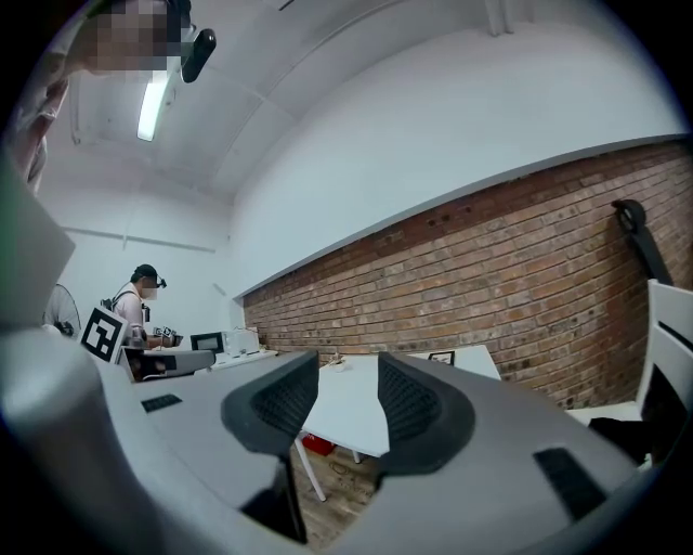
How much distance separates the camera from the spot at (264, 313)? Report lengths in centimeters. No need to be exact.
160 centimeters.
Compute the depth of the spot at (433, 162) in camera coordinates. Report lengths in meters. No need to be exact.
0.62 meters.
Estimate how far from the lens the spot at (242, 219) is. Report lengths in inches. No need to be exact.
74 inches.
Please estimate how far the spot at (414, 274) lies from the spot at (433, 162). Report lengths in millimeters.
557 millimeters.
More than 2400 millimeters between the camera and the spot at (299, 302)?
Nope.
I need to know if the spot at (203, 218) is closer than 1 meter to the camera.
Nope.
